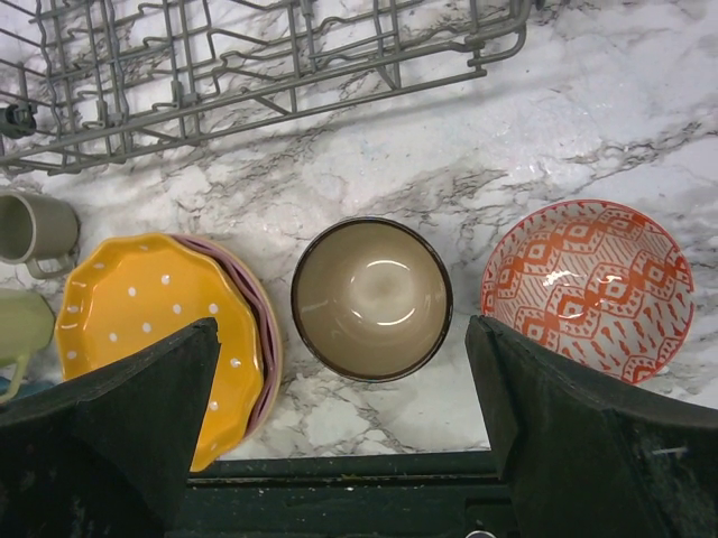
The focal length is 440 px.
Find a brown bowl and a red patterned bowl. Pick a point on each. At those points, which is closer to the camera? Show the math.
Brown bowl: pixel (373, 297), depth ≈ 35.7 cm
Red patterned bowl: pixel (589, 289), depth ≈ 30.3 cm
Comparison: 30.3 < 35.7
Closer: red patterned bowl
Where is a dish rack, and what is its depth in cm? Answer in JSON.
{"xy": [258, 67], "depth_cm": 37.0}
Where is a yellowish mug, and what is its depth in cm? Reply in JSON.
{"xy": [16, 331], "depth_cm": 41.7}
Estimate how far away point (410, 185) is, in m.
0.342
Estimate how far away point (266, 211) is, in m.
0.380
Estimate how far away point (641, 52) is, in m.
0.291
